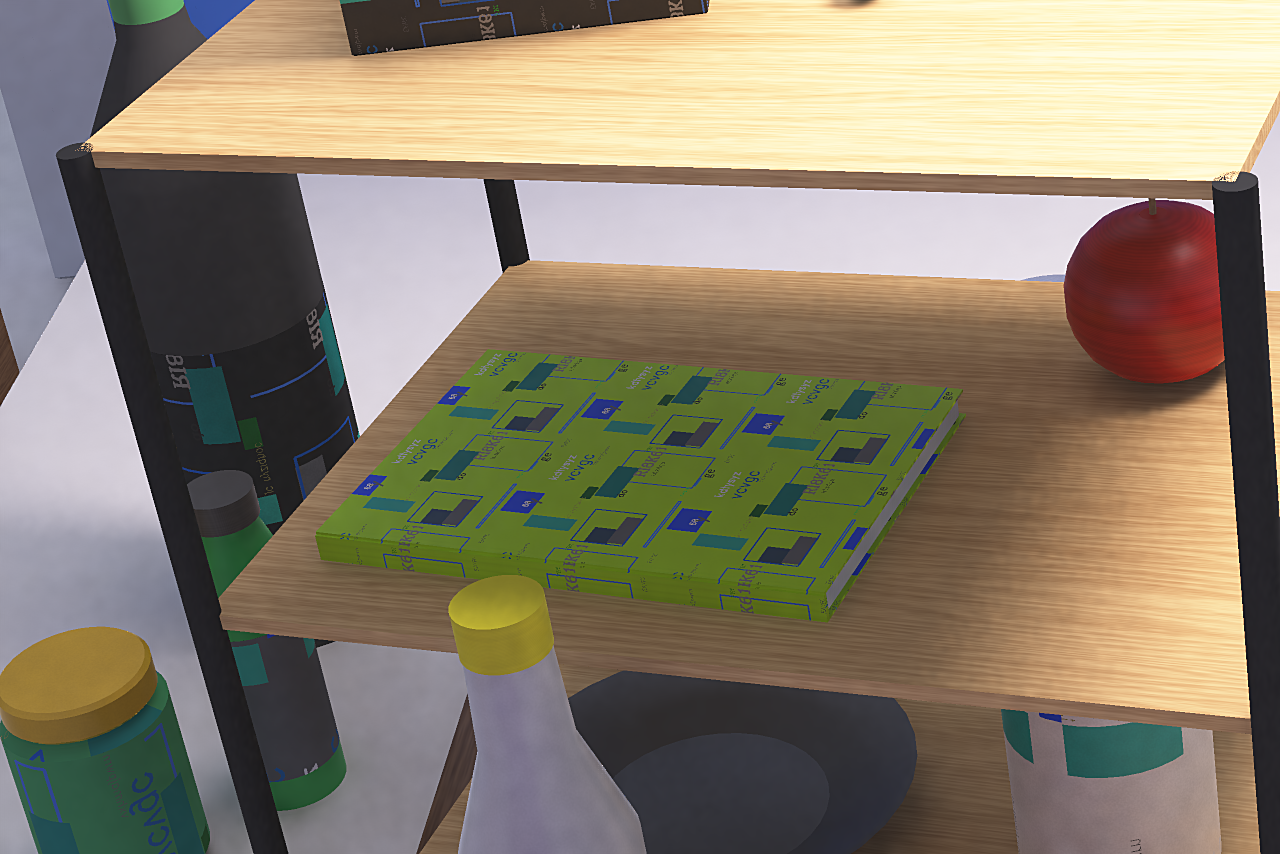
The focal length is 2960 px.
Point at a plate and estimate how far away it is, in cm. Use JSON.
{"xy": [748, 762], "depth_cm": 119.0}
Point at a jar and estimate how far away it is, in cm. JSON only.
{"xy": [98, 748], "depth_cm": 114.9}
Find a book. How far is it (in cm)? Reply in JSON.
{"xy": [650, 481], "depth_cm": 103.0}
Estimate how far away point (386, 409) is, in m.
1.131
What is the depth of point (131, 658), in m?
1.167
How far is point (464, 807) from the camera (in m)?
1.202
